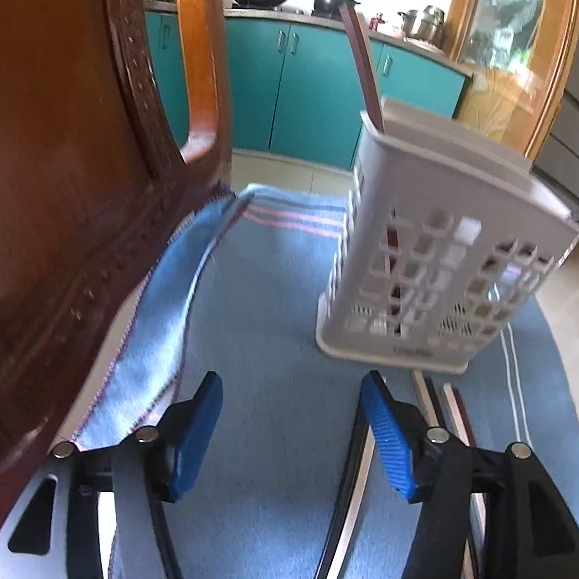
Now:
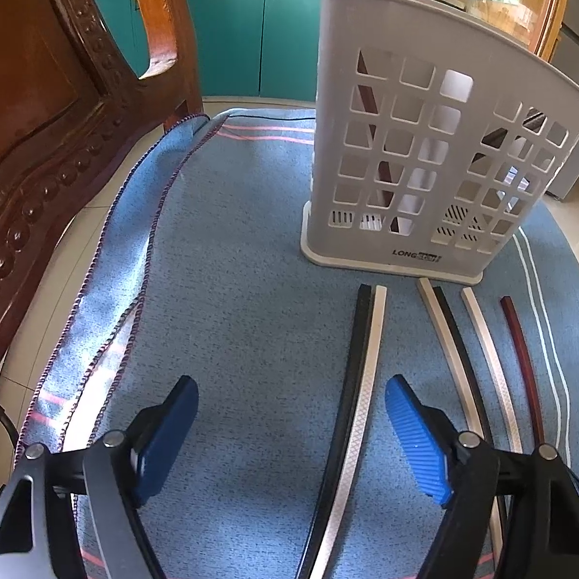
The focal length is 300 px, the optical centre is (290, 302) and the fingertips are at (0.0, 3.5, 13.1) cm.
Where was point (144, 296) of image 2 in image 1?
[182, 375]
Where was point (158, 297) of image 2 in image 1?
[193, 376]
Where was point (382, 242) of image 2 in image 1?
[385, 342]
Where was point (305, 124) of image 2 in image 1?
[323, 213]
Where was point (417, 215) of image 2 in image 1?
[417, 324]
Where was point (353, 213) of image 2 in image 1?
[366, 320]
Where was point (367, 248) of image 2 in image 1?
[372, 345]
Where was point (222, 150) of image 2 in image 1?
[248, 234]
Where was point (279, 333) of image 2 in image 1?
[295, 414]
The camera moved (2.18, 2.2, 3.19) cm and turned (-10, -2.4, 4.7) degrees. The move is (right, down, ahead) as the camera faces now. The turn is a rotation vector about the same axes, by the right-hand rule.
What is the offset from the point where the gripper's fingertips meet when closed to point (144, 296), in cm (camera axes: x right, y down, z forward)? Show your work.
Match in image 1: (182, 375)
Lens distortion: too large to triangulate
Depth ≈ 15.2 cm
Right of the camera ≈ -8.1 cm
Down from the camera ≈ -0.3 cm
From the fingertips = (right, down, depth) - fingertips = (-8.1, -0.3, 15.2) - (0.0, 3.5, 13.1) = (-8.1, -3.8, 2.1) cm
Between the fingers? no
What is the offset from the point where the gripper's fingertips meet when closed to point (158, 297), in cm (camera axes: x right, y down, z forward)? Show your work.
Match in image 1: (193, 376)
Lens distortion: small
With the camera's turn undone = (193, 376) rotated by (10, 2.4, -4.7) degrees = (213, 329)
Disparity in x = 213 - 158 = 55 px
Pixels from centre = 213 - 290 = -77 px
Depth = (focal length * move right - pixels from centre * move ahead) / disparity = (300 * 2.18 - (-77) * 3.19) / 55 = (654 - (-245.63)) / 55 = 899.63 / 55 = 16.4 cm
Right of the camera ≈ -7.7 cm
Down from the camera ≈ -0.3 cm
From the fingertips = (right, down, depth) - fingertips = (-7.7, -0.3, 16.4) - (0.0, 3.5, 13.1) = (-7.7, -3.8, 3.3) cm
Between the fingers? no
